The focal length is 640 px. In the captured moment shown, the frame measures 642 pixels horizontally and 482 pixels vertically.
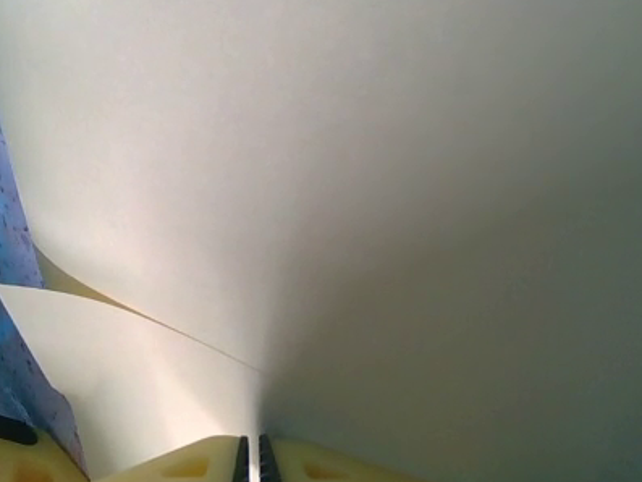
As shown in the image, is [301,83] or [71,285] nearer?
[301,83]

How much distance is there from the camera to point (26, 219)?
12.0cm

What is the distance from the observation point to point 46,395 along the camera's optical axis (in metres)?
0.148

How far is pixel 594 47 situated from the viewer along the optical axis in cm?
4.9

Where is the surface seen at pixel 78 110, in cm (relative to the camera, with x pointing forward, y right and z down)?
(9.3, -3.7, -2.0)

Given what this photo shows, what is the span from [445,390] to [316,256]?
0.020 meters

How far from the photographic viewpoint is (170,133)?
0.268ft

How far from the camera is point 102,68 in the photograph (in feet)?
0.282

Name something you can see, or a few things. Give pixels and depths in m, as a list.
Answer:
- paper [375, 112]: 0.062 m

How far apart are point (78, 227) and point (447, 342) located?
6.8 cm

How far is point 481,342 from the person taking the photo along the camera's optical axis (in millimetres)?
64

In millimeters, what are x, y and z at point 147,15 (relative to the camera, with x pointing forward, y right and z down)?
(77, -22, -28)

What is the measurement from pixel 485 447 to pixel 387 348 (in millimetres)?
14

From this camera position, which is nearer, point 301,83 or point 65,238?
point 301,83

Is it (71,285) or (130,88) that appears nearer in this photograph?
(130,88)

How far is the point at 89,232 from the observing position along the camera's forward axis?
0.341 ft

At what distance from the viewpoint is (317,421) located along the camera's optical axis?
0.084m

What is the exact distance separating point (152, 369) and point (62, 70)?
5.1cm
